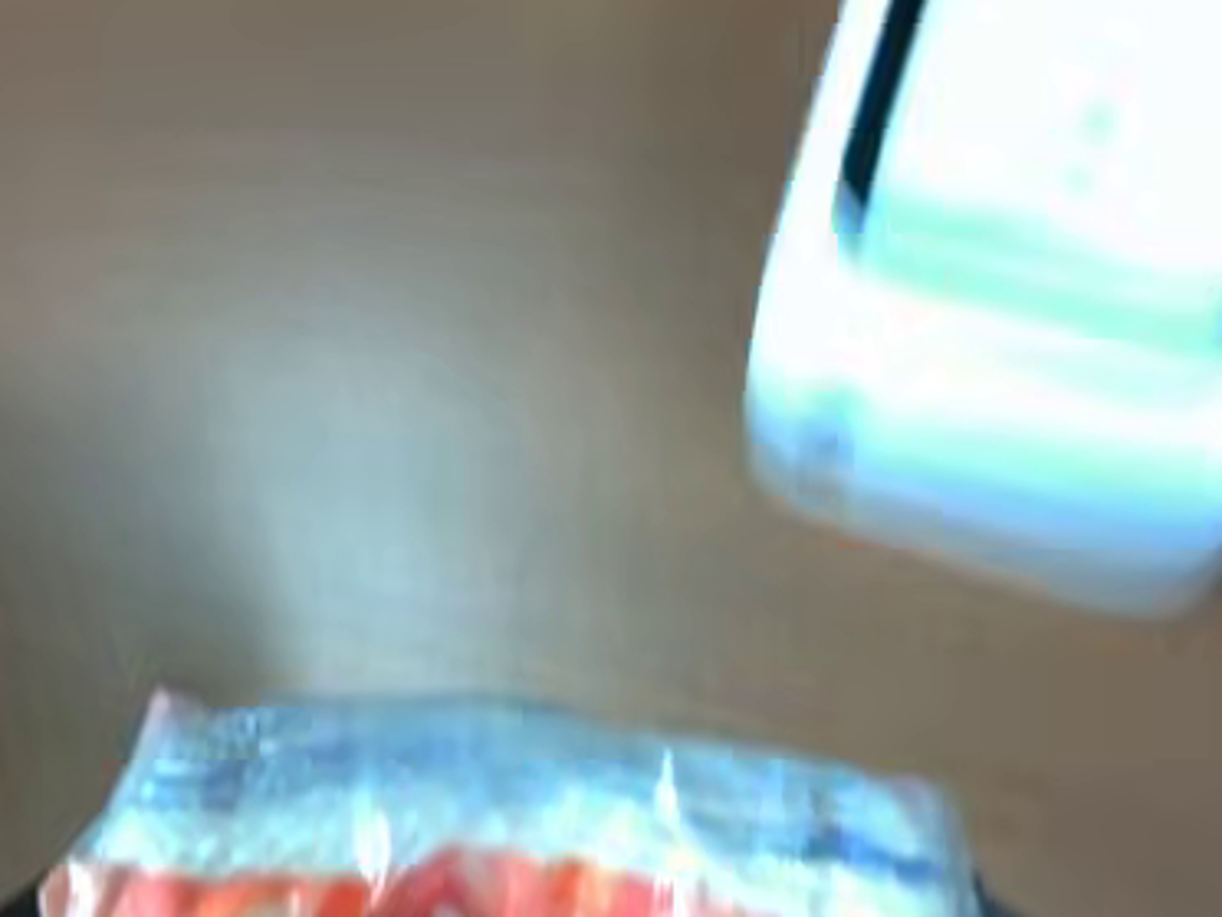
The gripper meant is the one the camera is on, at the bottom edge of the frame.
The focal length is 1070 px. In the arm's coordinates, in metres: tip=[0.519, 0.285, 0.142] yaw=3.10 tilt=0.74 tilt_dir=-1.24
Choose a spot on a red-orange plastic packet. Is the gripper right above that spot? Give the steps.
Red-orange plastic packet: at (523, 902)
Where the gripper would land: (510, 896)
Gap right in the image ≈ 0.010 m
Gap up in the image ≈ 0.003 m
Image right, in the arm's axes = (cos(yaw), sin(yaw)) = (cos(3.10), sin(3.10)) = (-0.999, 0.042)
Image up, in the arm's axes = (-sin(yaw), cos(yaw)) = (-0.042, -0.999)
Move = gap right * image right + gap up * image up = 0.010 * (-0.999, 0.042) + 0.003 * (-0.042, -0.999) = (-0.010, -0.003) m
Goal = tip + move = (0.519, 0.285) + (-0.010, -0.003) = (0.509, 0.282) m
Distance to move = sqrt((-0.010)^2 + (-0.003)^2) = 0.010 m
Lined up (within 0.02 m)? 0.010 < 0.02, so yes
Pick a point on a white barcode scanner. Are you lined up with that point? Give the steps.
White barcode scanner: at (1115, 248)
Where the gripper would land: (510, 896)
Gap right in the image ≈ 0.073 m
Gap up in the image ≈ 0.092 m
Image right, in the arm's axes = (cos(yaw), sin(yaw)) = (cos(3.10), sin(3.10)) = (-0.999, 0.042)
Image up, in the arm's axes = (-sin(yaw), cos(yaw)) = (-0.042, -0.999)
Move = gap right * image right + gap up * image up = 0.073 * (-0.999, 0.042) + 0.092 * (-0.042, -0.999) = (-0.077, -0.089) m
Goal = tip + move = (0.519, 0.285) + (-0.077, -0.089) = (0.442, 0.196) m
Distance to move = sqrt((-0.077)^2 + (-0.089)^2) = 0.118 m
Lined up (within 0.02 m)? 0.118 >= 0.02, so no
